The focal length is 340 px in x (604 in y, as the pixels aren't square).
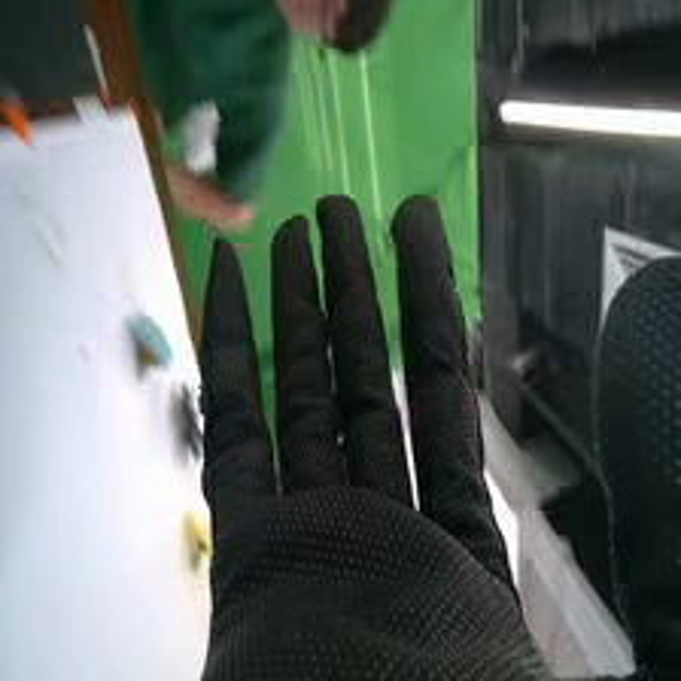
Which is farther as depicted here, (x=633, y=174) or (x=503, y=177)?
(x=503, y=177)

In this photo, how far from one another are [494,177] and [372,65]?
1.771 meters

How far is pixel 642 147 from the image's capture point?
169.9 centimetres

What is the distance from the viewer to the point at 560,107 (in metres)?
1.852

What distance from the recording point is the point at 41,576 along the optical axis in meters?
0.164

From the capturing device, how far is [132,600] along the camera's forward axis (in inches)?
8.99

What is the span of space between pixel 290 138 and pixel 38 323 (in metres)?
1.168

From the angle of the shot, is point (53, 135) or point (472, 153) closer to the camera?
point (53, 135)

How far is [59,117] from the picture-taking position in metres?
0.235

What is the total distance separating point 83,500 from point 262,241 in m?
1.179

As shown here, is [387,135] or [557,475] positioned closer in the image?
[387,135]

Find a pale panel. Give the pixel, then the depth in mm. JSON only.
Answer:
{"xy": [621, 256], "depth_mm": 1807}

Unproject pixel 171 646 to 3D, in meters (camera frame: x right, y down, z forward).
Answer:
(-0.135, 0.135, 0.266)

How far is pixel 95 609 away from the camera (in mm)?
195

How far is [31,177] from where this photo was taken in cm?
20.1

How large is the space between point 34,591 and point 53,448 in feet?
0.141

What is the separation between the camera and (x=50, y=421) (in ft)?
0.606

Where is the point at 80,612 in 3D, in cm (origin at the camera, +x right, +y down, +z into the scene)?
(-14.2, 8.3, 18.4)
